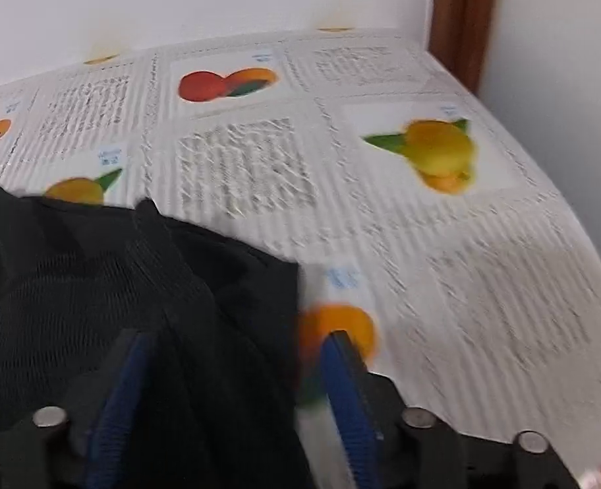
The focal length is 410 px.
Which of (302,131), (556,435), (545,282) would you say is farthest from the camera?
(302,131)

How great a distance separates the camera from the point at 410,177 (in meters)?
0.240

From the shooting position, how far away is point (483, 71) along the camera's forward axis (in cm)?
39.7

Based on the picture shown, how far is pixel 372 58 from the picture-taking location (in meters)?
0.342

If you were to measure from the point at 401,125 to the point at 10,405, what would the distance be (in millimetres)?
281

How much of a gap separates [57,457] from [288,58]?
35.1 centimetres

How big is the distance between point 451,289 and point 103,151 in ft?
0.782

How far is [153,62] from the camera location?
339 millimetres

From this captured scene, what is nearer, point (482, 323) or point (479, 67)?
point (482, 323)

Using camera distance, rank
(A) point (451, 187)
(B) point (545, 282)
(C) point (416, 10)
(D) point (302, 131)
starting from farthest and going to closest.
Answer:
(C) point (416, 10)
(D) point (302, 131)
(A) point (451, 187)
(B) point (545, 282)

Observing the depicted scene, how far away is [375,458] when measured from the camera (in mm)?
69

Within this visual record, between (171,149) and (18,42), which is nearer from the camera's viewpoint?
(171,149)

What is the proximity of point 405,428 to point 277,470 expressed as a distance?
68 millimetres

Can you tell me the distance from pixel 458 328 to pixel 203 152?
7.23 inches

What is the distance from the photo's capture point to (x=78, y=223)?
192mm

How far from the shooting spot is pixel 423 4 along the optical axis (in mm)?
383

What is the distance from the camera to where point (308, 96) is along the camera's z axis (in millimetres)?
296

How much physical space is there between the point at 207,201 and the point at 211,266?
6.7 centimetres

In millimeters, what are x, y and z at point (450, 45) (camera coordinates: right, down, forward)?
(176, -217, 395)

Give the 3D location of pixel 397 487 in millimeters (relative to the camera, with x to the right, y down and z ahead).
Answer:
(19, 44, 63)

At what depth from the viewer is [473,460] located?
69 millimetres

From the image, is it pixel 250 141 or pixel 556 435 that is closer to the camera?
pixel 556 435

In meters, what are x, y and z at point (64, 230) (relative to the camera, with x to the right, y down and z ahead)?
(-0.122, -0.007, 0.187)
